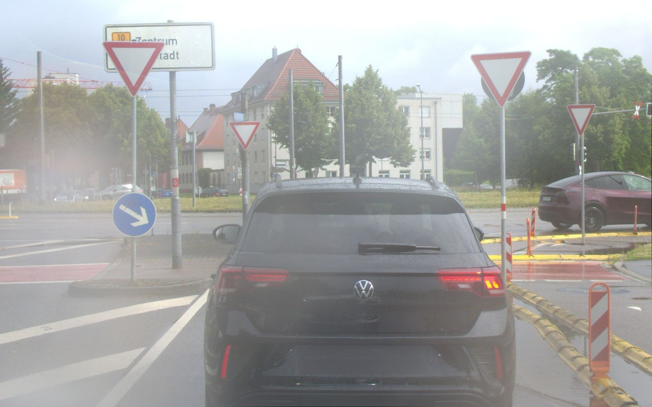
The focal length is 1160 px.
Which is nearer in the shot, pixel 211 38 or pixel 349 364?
pixel 349 364

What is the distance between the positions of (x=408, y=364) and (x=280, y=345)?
0.68m

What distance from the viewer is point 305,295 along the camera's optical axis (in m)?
6.11

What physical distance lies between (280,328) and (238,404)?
1.47ft

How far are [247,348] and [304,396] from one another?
1.28ft

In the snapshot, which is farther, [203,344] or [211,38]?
[211,38]

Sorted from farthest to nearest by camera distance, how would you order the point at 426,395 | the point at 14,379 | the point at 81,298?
the point at 81,298, the point at 14,379, the point at 426,395

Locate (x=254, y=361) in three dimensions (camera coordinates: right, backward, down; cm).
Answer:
(-36, -606, 84)

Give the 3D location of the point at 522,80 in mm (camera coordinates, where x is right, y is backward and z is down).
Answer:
(2646, -15512, -1579)

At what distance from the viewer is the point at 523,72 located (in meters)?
15.5

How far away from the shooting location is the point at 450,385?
20.0 feet

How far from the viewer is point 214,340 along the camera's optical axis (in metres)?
6.11

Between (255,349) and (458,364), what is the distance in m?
1.07

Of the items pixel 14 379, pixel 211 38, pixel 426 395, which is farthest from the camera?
pixel 211 38

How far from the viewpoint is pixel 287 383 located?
605 centimetres

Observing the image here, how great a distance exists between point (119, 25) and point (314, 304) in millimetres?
14297

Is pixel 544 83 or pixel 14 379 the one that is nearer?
pixel 14 379

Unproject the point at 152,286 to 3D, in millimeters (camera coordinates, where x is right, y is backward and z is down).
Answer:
(-893, -6064, 449)

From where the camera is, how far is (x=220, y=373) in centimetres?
612

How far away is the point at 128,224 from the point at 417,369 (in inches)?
386

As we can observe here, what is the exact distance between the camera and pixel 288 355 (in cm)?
609

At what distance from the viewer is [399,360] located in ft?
19.6

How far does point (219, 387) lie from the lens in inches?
234
